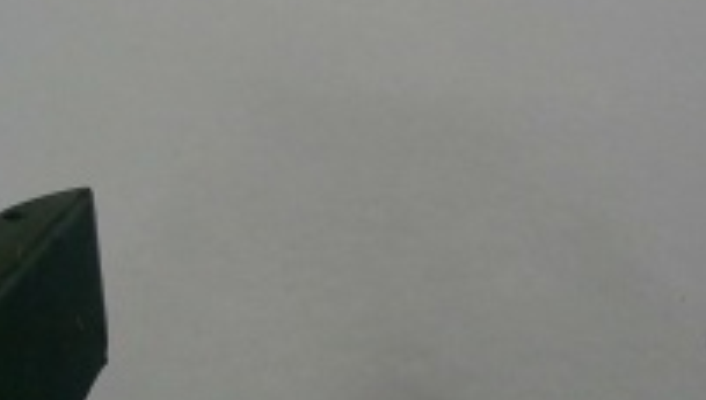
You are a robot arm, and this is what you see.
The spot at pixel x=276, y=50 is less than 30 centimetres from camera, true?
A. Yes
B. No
A

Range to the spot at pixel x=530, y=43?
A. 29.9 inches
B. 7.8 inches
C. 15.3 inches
B

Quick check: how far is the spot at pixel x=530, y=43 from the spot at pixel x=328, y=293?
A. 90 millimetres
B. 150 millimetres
A

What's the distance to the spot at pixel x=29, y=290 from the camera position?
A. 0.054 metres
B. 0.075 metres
B

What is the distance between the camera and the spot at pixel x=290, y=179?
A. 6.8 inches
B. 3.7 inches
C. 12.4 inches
A

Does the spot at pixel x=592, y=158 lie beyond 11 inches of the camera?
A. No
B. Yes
A

